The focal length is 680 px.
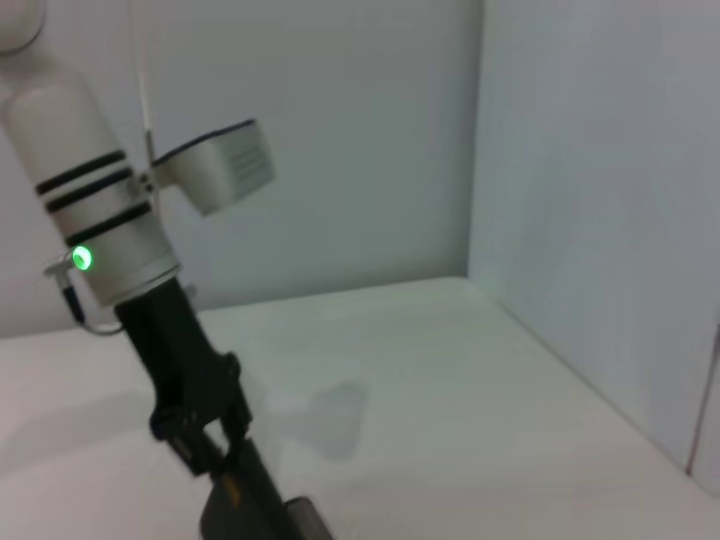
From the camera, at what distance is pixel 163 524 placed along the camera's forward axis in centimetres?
50.0

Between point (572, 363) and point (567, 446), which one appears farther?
point (572, 363)

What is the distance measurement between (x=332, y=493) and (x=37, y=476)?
0.772 ft

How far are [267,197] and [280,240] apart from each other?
5.6cm

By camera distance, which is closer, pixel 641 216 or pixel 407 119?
pixel 641 216

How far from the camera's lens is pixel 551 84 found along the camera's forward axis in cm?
63.8

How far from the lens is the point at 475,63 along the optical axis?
780 millimetres

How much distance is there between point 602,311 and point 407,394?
0.634ft

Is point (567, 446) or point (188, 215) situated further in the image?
point (188, 215)

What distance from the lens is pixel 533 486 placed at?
20.93 inches

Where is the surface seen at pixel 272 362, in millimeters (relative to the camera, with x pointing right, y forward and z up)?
(-98, 701, -93)

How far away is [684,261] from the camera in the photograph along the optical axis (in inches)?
19.96

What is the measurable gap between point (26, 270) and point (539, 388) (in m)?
0.543

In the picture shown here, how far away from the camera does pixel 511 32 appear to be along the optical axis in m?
0.694

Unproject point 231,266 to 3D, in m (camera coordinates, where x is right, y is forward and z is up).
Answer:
(-0.160, 0.798, 0.008)

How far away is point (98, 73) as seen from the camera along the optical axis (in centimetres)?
66.7

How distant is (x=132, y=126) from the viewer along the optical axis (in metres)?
0.698
